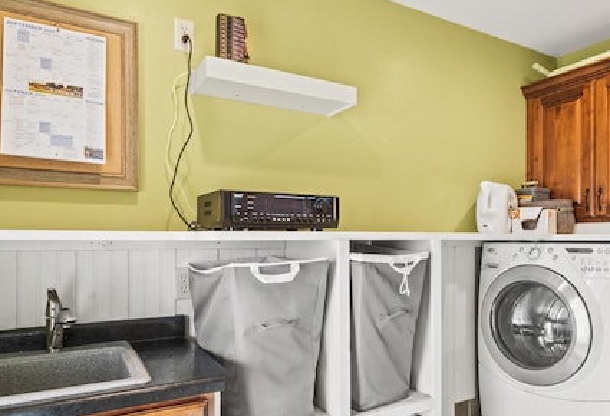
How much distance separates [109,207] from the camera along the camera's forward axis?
1847mm

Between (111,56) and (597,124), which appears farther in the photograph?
(597,124)

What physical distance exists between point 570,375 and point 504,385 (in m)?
0.37

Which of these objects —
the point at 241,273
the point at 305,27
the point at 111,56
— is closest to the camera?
the point at 241,273

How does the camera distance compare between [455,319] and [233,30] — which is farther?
[455,319]

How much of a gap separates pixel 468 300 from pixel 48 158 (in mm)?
2020

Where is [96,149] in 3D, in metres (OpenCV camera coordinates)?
(-0.72, -0.20, 1.82)

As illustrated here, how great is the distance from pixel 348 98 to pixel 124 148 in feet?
2.87

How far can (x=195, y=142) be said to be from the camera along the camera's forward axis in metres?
1.99

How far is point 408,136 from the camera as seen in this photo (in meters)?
2.52

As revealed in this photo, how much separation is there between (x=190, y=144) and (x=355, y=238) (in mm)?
757

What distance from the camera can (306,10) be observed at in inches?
88.9

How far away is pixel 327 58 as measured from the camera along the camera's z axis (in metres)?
2.30

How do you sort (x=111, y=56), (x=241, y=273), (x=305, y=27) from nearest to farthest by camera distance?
(x=241, y=273)
(x=111, y=56)
(x=305, y=27)

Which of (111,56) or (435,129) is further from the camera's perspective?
(435,129)

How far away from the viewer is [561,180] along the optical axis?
9.02 ft

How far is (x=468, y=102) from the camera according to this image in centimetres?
273

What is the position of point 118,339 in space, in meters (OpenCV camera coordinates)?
(-0.65, 0.46, 1.77)

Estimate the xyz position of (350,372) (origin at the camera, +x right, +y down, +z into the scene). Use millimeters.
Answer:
(170, 599, 1758)

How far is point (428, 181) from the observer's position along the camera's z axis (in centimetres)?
257

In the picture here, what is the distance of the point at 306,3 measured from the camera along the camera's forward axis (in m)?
2.26

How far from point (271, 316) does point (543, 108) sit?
2.23m

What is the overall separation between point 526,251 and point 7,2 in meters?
2.24
